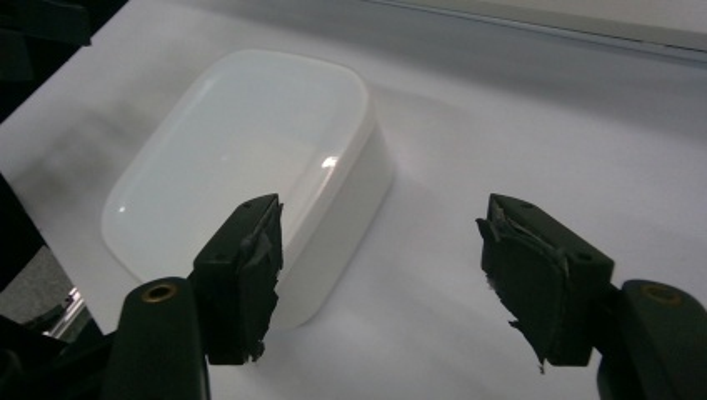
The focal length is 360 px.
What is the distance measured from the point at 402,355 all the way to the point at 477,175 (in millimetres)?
95

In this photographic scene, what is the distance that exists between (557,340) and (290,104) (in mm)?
132

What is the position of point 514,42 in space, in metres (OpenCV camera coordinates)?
(0.095, -0.093, 0.211)

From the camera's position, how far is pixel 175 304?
64mm

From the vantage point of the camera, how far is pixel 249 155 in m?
0.16

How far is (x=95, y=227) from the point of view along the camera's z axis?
269 mm

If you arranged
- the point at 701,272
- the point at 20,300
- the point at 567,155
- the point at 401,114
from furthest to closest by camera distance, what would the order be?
the point at 20,300 > the point at 401,114 > the point at 567,155 > the point at 701,272

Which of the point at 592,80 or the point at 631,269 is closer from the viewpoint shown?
the point at 631,269

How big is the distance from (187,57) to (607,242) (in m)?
0.34

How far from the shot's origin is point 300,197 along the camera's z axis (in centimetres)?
13.7

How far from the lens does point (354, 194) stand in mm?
193

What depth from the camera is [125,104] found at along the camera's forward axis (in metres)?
0.33

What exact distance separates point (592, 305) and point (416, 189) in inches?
5.08

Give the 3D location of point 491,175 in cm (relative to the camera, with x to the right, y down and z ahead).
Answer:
(7.0, -1.3, 18.3)

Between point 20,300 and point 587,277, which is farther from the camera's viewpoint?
point 20,300

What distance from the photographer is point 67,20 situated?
0.22 m

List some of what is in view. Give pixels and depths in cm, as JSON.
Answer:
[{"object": "container", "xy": [252, 159], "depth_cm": 15.5}]

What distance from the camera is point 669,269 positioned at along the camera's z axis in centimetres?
14.1
